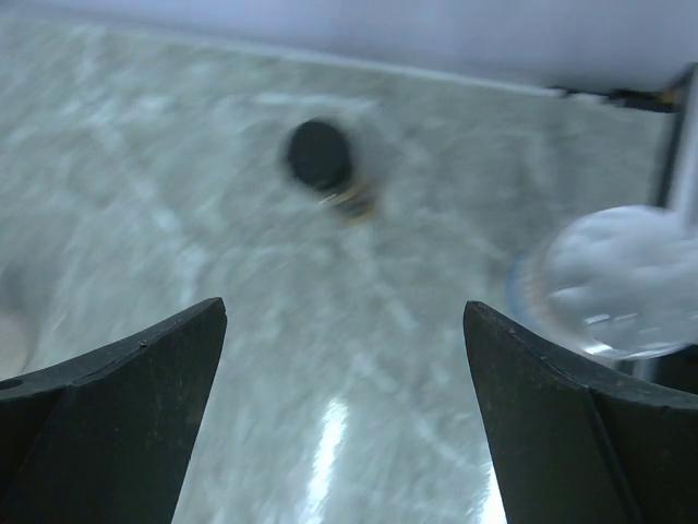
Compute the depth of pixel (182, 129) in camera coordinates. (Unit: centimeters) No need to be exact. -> 37 cm.
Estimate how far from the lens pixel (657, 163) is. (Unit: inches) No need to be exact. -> 12 in.
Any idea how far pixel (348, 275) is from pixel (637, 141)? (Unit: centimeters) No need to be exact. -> 23 cm.
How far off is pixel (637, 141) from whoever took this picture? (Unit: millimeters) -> 301 mm.
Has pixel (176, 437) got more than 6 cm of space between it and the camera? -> Yes.
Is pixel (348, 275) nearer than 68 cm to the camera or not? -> Yes.
